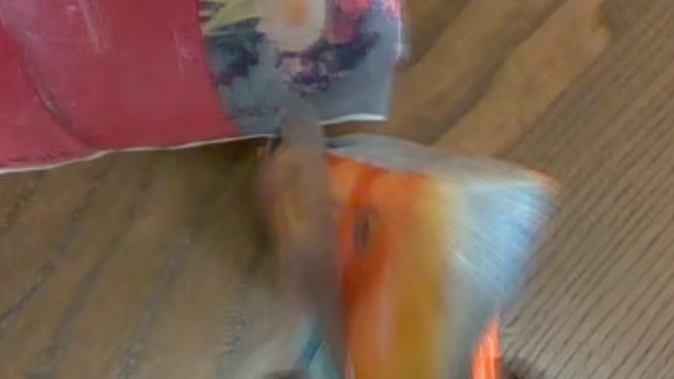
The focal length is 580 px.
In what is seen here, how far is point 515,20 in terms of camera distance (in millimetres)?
175

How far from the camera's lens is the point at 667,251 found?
18.5cm

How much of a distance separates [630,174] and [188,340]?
0.481ft

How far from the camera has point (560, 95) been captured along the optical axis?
0.178 metres

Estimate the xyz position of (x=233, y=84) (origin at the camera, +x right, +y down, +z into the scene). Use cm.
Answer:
(-1.9, -1.9, 10.9)

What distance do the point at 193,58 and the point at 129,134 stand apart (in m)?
0.022

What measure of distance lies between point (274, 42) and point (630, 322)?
151mm

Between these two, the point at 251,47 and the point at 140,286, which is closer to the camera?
the point at 251,47

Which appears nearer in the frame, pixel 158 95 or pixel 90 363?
pixel 158 95

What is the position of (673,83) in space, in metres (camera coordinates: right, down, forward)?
(0.110, -0.035, 0.182)

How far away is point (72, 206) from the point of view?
16.4cm

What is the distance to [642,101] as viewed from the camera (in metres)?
0.181

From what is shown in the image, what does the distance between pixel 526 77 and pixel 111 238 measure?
0.130m

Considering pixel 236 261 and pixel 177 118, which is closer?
pixel 177 118

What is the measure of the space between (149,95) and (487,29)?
108 mm

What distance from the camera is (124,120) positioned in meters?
0.112

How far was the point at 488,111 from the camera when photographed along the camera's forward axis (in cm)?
17.5

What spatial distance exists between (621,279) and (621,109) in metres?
0.056

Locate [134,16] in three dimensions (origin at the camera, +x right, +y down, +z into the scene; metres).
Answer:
(-0.034, -0.029, 0.101)

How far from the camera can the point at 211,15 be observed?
10.2 centimetres

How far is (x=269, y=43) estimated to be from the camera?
0.106 m
